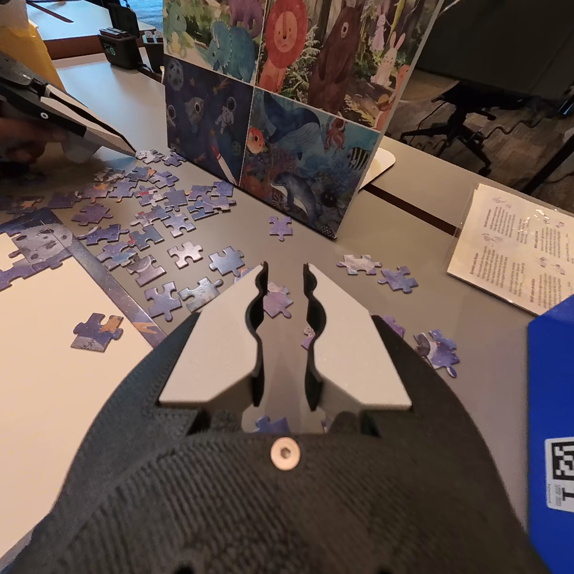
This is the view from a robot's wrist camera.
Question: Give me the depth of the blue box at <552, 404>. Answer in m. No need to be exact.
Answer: roughly 0.17 m

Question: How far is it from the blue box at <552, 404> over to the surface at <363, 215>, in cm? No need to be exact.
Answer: roughly 24 cm

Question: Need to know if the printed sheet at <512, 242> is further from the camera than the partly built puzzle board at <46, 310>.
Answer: yes

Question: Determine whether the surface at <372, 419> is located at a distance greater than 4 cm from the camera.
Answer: yes

